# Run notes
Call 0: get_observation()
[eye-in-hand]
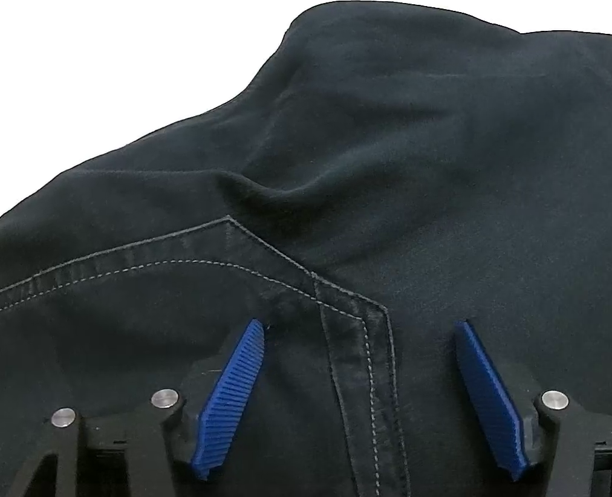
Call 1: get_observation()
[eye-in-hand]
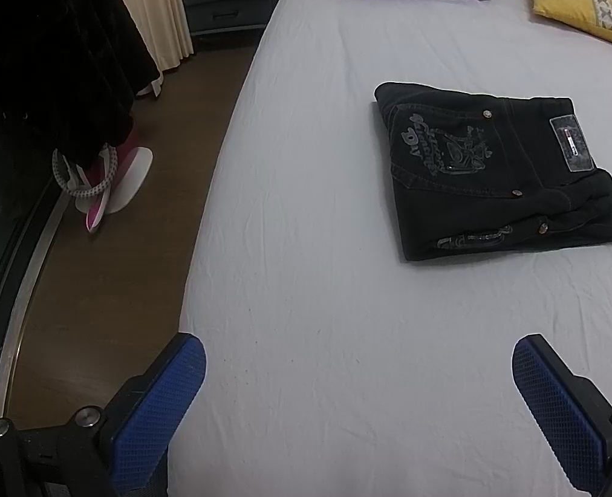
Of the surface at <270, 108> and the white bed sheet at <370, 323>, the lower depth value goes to the white bed sheet at <370, 323>.
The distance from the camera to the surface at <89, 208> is 1157 mm.
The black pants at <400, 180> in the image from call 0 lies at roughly 149 mm from the camera.
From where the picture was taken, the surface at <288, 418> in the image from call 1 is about 291 mm away.
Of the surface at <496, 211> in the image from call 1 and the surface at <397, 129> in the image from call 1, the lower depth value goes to the surface at <496, 211> in the image from call 1.
